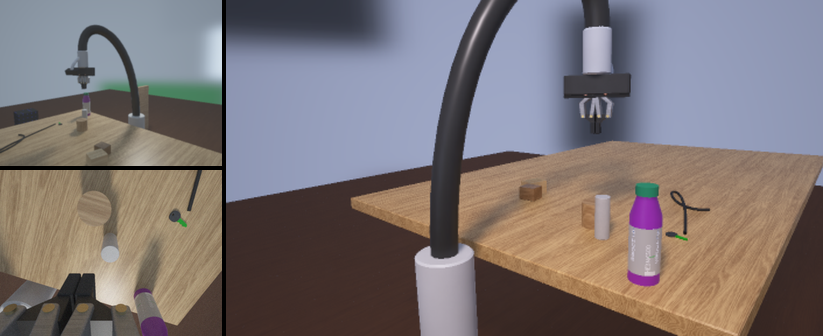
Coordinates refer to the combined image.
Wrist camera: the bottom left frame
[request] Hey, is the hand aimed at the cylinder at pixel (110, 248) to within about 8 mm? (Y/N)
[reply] N
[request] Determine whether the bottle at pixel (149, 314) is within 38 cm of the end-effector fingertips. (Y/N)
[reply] Y
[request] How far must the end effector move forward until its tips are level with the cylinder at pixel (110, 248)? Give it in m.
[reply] About 0.110 m, forward only.
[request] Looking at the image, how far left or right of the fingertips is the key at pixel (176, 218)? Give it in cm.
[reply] It comes to 14.0 cm right.
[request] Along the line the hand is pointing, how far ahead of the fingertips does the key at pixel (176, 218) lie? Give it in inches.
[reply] Looks like 7.2 in.
